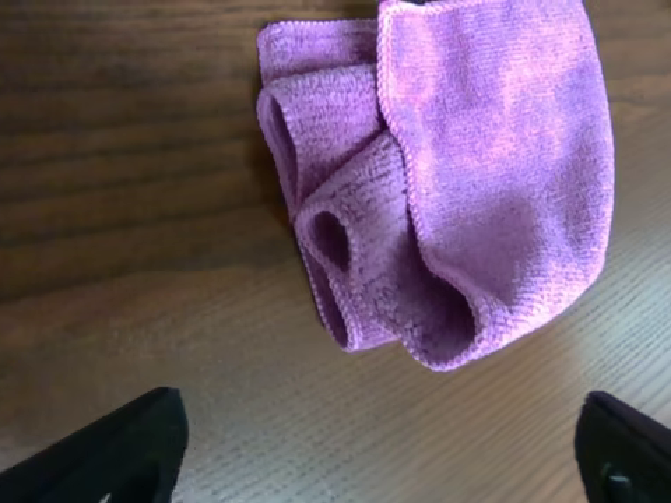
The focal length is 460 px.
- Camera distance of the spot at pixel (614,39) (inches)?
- approximately 10.6 inches
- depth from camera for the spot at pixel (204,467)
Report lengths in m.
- approximately 0.153 meters
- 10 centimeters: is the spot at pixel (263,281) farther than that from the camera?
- yes
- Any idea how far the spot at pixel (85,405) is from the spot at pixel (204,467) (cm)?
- approximately 4.2 centimeters
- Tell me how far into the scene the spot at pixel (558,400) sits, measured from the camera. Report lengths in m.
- approximately 0.218 meters
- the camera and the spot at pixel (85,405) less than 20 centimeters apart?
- yes
